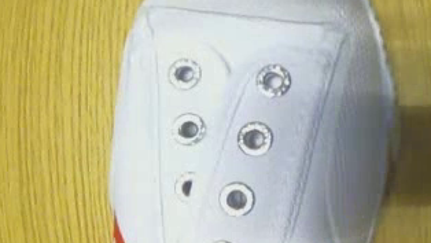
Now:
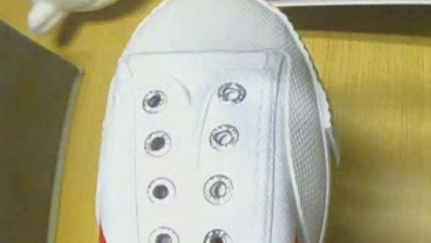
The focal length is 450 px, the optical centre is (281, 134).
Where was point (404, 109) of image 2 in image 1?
out of view
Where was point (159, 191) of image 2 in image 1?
moved
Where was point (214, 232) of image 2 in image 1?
moved
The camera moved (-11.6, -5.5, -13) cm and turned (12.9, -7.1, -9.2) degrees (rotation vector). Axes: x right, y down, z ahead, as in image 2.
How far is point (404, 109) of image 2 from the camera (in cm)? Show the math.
Same point in image 1: out of view, so can't triangulate
Depth by eye ~ 32.6 cm
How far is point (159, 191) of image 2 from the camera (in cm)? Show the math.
Same point in image 1: it moved, so can't triangulate
Depth by eye ~ 13.1 cm
